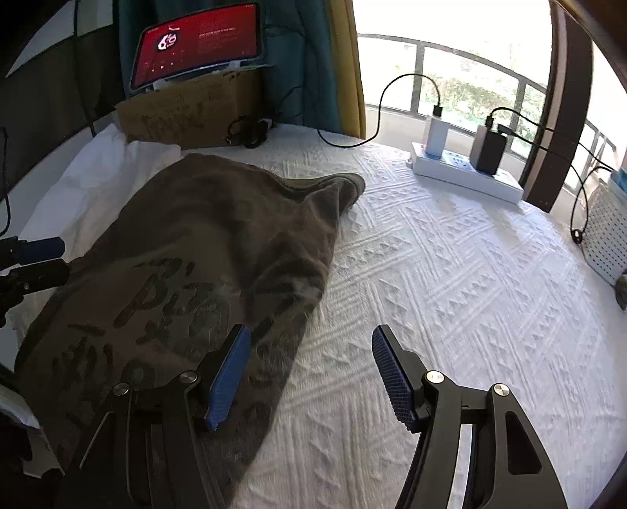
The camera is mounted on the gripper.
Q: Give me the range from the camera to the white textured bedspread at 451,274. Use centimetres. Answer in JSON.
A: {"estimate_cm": 17.6}
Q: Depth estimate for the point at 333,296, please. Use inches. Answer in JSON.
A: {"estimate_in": 6.4}
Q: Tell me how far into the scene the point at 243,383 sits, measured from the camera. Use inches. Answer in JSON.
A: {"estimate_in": 4.2}
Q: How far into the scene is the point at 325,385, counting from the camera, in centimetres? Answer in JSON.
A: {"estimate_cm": 12.3}
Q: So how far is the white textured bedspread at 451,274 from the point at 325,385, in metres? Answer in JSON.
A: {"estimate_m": 0.134}
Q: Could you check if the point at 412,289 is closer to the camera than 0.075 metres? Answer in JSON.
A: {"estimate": false}
